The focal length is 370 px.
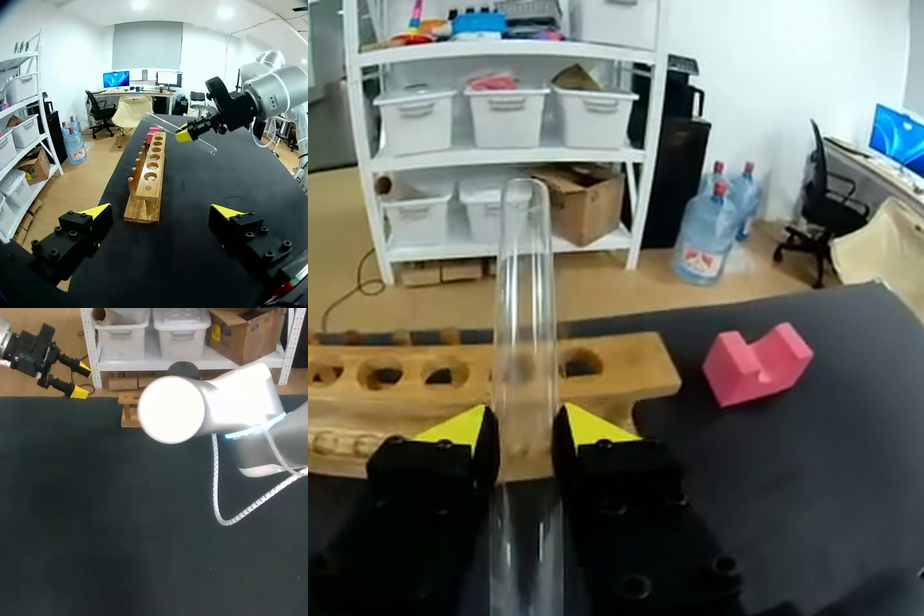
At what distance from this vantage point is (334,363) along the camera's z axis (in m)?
0.132

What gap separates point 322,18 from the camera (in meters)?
1.415

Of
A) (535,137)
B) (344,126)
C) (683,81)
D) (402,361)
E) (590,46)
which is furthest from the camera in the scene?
(344,126)

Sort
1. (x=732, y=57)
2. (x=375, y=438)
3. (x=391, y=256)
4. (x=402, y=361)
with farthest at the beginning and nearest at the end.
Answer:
1. (x=732, y=57)
2. (x=391, y=256)
3. (x=375, y=438)
4. (x=402, y=361)

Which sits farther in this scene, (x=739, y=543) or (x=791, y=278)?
(x=791, y=278)

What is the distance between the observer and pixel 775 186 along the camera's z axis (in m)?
2.358

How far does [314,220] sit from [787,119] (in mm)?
3214

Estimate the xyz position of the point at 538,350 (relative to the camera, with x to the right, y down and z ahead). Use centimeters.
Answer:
(-2.3, 1.3, 10.7)

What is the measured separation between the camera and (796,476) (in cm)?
22.3

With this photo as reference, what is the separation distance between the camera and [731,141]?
6.695 ft

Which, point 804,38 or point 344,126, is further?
point 344,126

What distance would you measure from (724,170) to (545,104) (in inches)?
52.40

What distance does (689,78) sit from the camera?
5.627 feet

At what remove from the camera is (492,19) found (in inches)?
35.17

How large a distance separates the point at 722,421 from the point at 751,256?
1969mm

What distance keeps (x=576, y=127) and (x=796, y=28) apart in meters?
1.780

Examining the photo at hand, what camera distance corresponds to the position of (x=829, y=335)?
357mm

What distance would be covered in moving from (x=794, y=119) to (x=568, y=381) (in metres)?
2.605

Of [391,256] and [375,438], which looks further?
[391,256]

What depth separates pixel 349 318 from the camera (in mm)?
1199

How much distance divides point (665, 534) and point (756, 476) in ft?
0.640

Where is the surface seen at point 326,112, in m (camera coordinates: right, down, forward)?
(-2.353, -1.645, 1.973)

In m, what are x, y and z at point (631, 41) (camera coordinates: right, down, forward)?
(0.108, -0.940, 1.051)
